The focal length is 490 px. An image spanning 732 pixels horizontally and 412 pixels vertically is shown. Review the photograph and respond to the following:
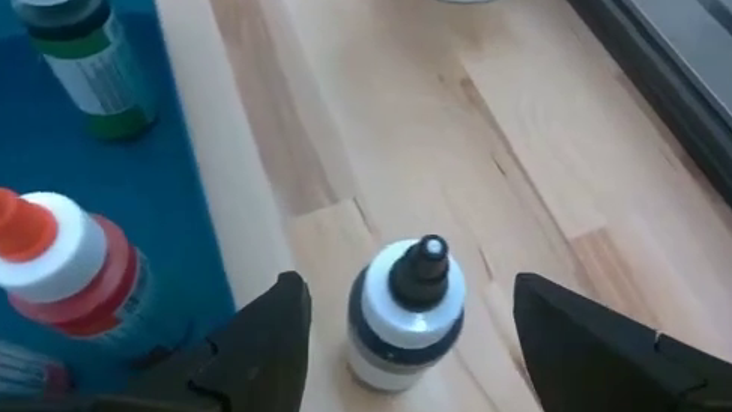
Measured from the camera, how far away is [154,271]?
0.731 feet

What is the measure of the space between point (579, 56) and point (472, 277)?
167 mm

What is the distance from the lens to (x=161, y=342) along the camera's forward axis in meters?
0.188

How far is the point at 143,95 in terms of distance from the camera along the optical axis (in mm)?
241

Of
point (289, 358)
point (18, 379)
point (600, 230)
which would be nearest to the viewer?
point (289, 358)

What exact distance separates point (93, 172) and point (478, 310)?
20.1 cm

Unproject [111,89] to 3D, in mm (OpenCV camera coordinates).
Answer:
(-116, -53, 220)

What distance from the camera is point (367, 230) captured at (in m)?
0.239

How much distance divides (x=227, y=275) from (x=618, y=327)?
177mm

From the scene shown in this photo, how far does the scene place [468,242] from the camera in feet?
0.785

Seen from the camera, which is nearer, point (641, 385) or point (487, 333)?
point (641, 385)

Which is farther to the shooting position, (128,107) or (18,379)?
(128,107)

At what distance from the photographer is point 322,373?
207 mm

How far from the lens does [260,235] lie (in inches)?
9.24

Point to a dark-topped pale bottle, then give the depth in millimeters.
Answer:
[408,316], 124 millimeters

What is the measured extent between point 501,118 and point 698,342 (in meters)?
0.147

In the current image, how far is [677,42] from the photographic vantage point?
29.0 cm

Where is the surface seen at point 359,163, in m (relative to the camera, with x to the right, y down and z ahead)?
(-0.003, -0.022, 0.257)
